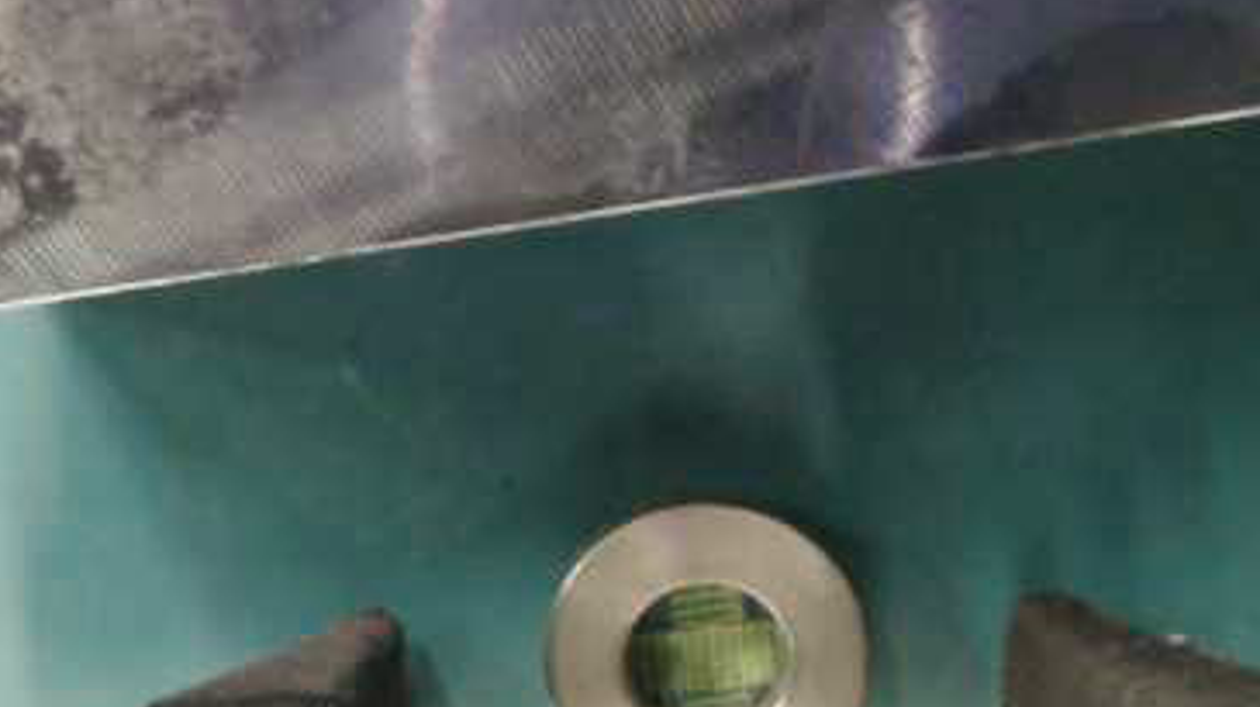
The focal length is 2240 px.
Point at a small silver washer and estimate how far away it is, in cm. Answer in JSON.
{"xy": [695, 546], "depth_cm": 16.4}
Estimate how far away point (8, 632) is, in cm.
17.3
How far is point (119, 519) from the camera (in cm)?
17.1
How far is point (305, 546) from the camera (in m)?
0.17
